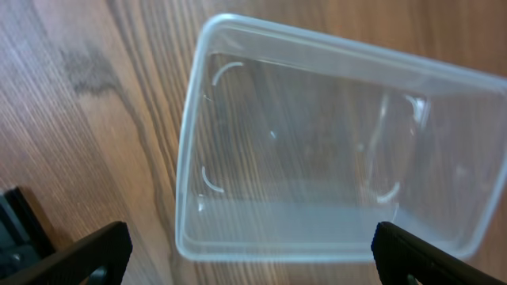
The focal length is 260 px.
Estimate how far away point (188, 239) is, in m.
0.301
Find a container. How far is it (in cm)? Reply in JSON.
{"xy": [344, 138], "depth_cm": 32.1}
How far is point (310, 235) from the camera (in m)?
0.340
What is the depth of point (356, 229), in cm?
35.5
